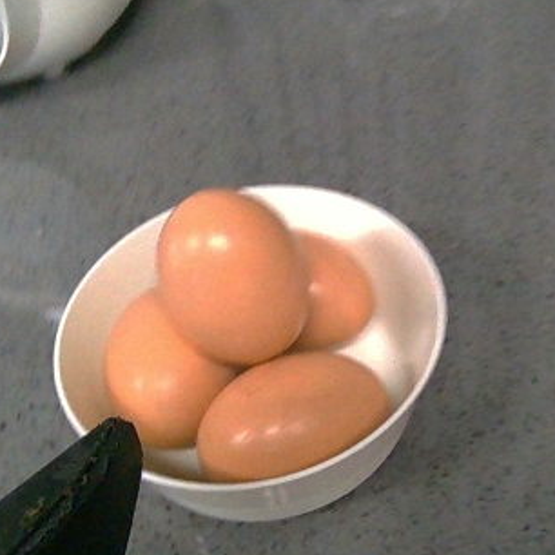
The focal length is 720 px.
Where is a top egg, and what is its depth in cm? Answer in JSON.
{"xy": [231, 260], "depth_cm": 18.9}
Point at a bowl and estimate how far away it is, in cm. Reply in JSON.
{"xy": [399, 345], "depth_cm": 24.1}
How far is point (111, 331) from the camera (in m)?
0.229
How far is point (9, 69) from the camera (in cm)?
37.5
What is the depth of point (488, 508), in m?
0.218
